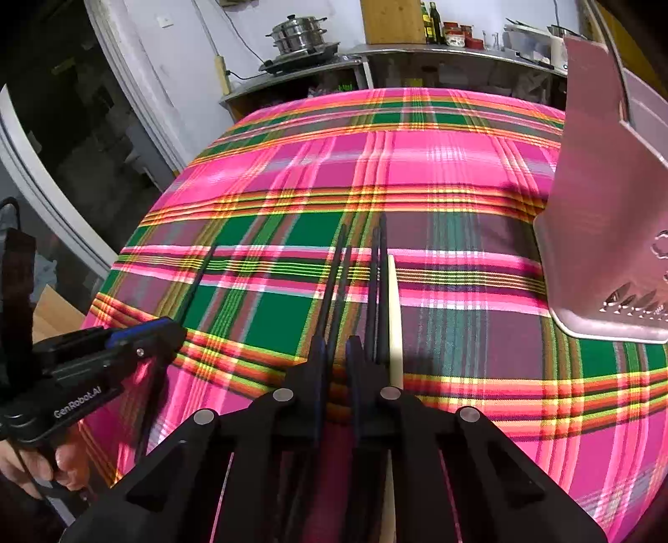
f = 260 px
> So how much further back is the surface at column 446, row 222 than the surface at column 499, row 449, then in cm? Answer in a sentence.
Depth difference is 11.2 cm.
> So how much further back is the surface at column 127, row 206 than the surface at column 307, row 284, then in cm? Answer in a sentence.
Depth difference is 213.7 cm.
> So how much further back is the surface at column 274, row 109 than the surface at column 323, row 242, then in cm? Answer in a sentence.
Depth difference is 26.8 cm.
